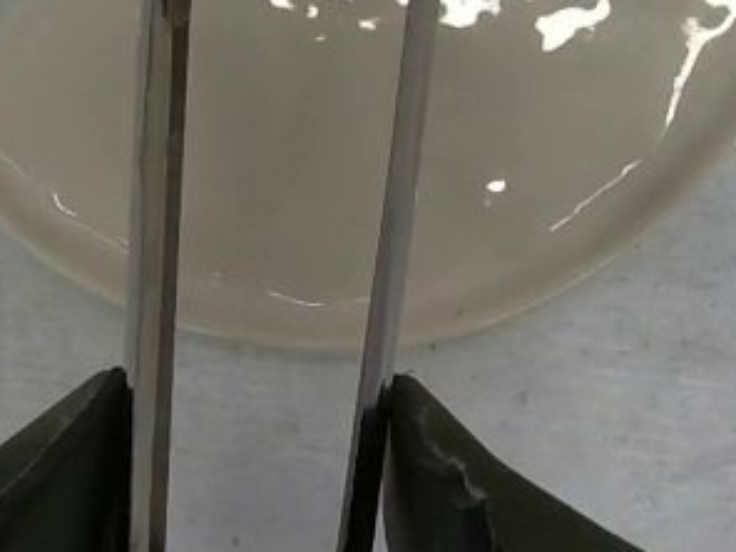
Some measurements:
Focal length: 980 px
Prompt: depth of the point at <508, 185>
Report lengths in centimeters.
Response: 21.1 centimeters

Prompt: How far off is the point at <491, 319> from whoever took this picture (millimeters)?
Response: 213 millimeters

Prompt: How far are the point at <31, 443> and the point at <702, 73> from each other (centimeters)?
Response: 15.5 centimeters

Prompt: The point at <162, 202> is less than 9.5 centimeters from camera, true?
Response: No

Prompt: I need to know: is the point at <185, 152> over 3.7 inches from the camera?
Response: Yes

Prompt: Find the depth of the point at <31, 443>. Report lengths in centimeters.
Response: 10.8 centimeters

